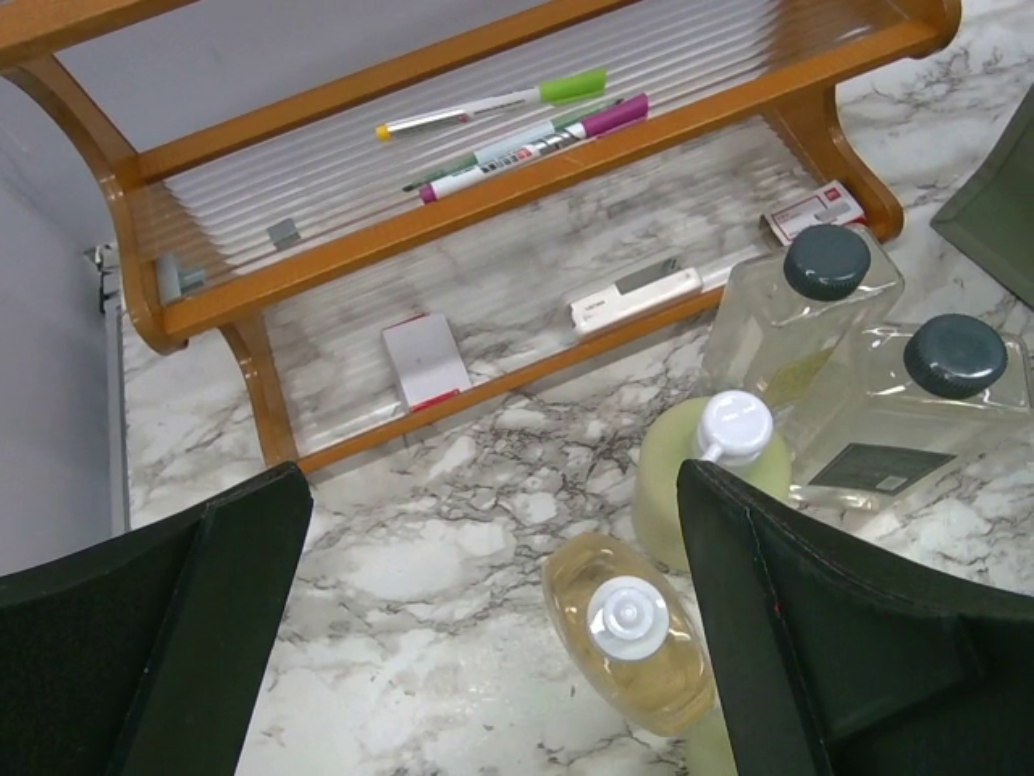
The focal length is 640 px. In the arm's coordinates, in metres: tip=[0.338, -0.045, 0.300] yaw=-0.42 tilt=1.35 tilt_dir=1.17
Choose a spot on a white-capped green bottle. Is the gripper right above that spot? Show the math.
White-capped green bottle: pixel (722, 429)
Going straight down, the gripper lands at: (541, 587)
Gap right in the picture ≈ 0.081 m
Gap up in the picture ≈ 0.058 m
Picture right, in the arm's axes = (cos(yaw), sin(yaw)) = (cos(-0.42), sin(-0.42)) = (0.913, -0.408)
Picture up, in the arm's axes = (-sin(yaw), cos(yaw)) = (0.408, 0.913)
Move = gap right × picture right + gap up × picture up = 0.081 × (0.913, -0.408) + 0.058 × (0.408, 0.913) = (0.098, 0.020) m
Target = tip + move = (0.338, -0.045) + (0.098, 0.020) = (0.436, -0.025) m
Distance to move = √(0.098² + 0.020²) = 0.100 m
Lined up (within 0.02 m)? 0.100 ≥ 0.02, so no
